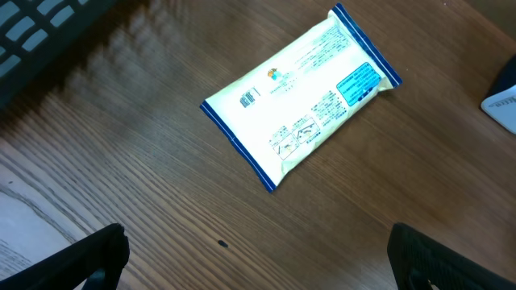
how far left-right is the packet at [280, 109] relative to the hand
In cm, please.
2.8 cm to the right.
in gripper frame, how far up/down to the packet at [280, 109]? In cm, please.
3.1 cm down.
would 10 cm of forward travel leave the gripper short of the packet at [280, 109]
Yes.
